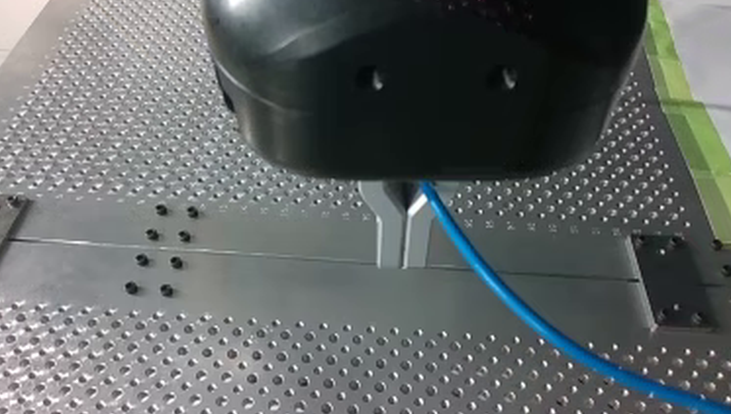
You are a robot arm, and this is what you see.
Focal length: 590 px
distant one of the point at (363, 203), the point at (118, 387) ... The point at (363, 203).
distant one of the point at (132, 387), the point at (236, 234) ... The point at (236, 234).
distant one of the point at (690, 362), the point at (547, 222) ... The point at (547, 222).
